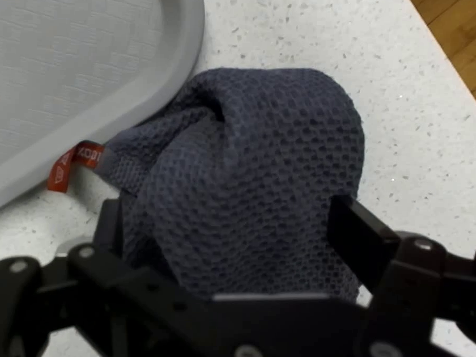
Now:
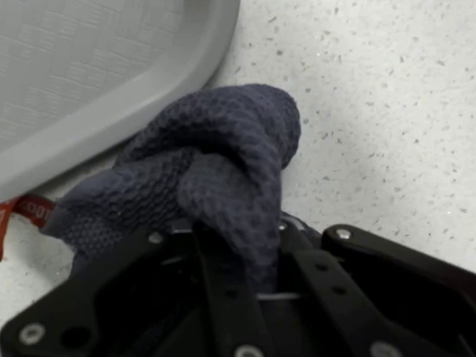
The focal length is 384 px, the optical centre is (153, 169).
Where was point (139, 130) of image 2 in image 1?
[132, 125]
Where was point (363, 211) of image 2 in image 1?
hidden
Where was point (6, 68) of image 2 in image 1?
[26, 81]
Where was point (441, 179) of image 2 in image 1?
[385, 152]
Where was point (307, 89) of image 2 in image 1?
hidden
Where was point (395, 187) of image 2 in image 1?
hidden
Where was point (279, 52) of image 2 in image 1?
[242, 56]
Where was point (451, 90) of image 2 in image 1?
[388, 79]
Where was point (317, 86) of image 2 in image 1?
hidden
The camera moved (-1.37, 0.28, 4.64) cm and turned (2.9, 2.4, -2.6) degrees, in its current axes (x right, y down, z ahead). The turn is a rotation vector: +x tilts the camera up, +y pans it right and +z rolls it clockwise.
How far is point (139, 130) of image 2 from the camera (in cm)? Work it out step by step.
Match in image 1: (132, 125)
Lens distortion: small
With the camera's turn undone = (132, 125) rotated by (-2.9, -2.4, 2.6) degrees = (118, 143)
Disparity in x = 118 - 139 = -21 px
Pixels from centre = 118 - 153 = -35 px
Depth = (focal length * move right - pixels from centre * move ahead) / disparity = (384 * (-1.37) - (-35) * 4.64) / (-21) = (-526.08 - (-162.4)) / (-21) = -363.68 / (-21) = 17.3 cm
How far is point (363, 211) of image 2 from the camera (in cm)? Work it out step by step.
Match in image 1: hidden, so can't triangulate
Estimated depth ~ 19.5 cm
